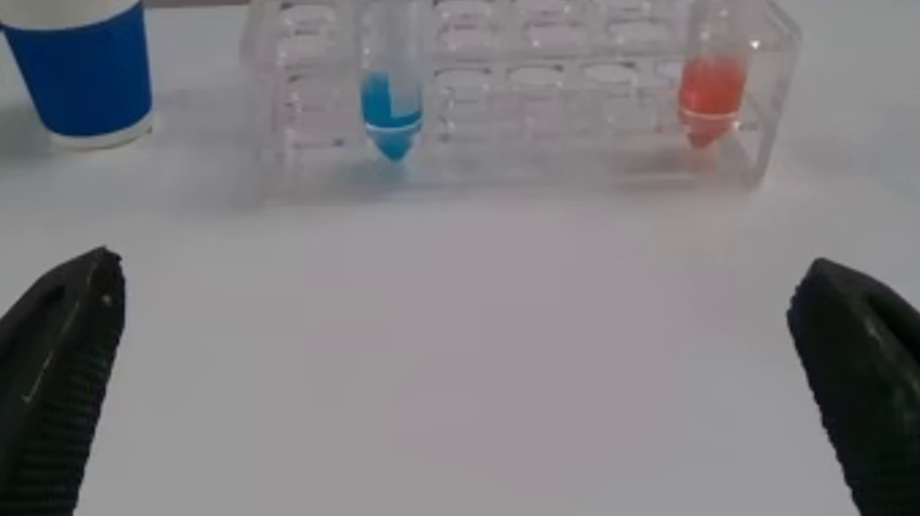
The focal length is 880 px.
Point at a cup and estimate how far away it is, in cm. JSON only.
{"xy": [99, 82], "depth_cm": 43.9}
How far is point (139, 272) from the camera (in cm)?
38.5
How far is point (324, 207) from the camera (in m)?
0.41
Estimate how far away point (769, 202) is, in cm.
40.4
